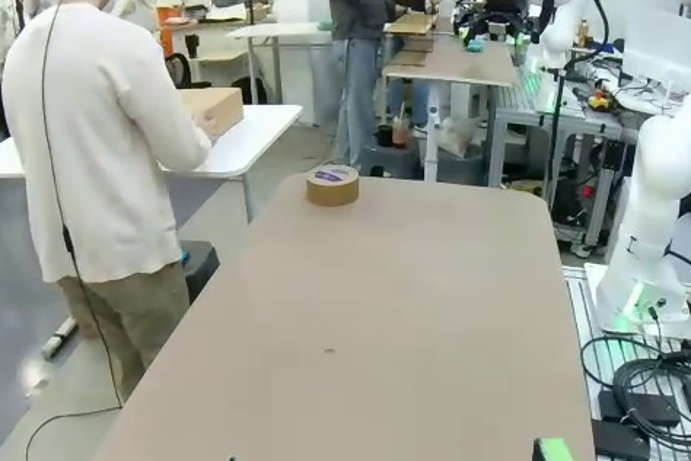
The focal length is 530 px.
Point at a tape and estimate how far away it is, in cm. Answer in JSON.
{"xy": [331, 184], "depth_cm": 105.1}
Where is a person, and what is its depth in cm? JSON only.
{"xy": [111, 153], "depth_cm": 98.7}
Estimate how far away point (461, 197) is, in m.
1.097
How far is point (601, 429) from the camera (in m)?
0.762
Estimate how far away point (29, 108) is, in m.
0.914
